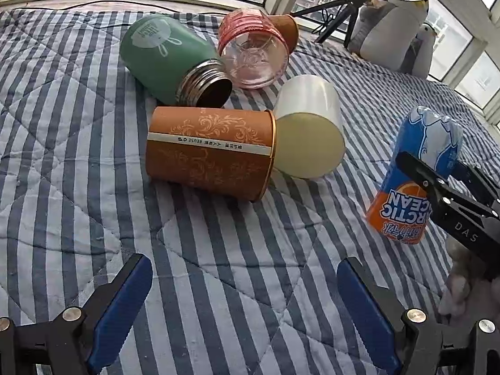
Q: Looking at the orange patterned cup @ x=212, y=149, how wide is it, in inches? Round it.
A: I'd estimate 2 in.
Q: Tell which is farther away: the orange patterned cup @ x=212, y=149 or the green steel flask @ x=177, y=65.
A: The green steel flask sits farther back.
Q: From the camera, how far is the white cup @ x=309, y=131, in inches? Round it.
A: Estimated at 9 in.
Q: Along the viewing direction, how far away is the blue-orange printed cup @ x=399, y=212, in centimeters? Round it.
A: It's about 22 cm away.
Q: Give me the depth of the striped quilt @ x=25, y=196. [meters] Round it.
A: The camera is 0.16 m from the striped quilt @ x=25, y=196.
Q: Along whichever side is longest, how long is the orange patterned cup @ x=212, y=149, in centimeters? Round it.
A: Somewhere around 8 cm.
